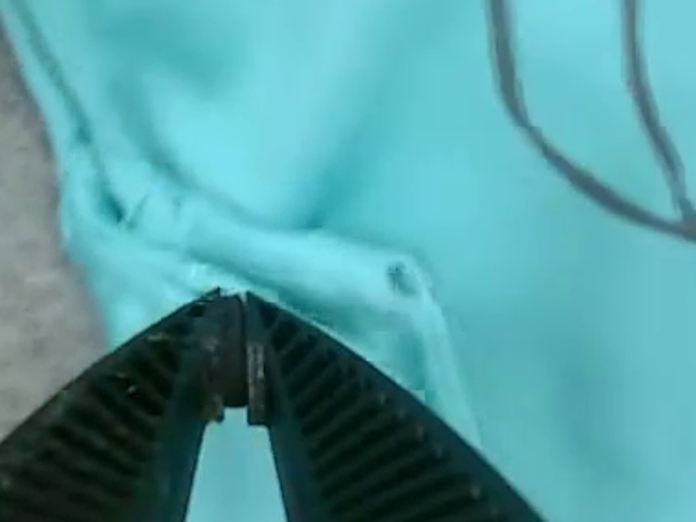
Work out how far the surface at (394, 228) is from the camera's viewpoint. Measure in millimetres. 145 millimetres
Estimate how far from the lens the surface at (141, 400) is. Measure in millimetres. 106 millimetres
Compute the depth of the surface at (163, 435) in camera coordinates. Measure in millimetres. 101 millimetres
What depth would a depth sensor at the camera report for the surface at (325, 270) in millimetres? 143 millimetres
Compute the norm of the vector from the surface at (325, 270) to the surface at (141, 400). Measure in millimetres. 46 millimetres
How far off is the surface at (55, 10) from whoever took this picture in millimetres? 126 millimetres
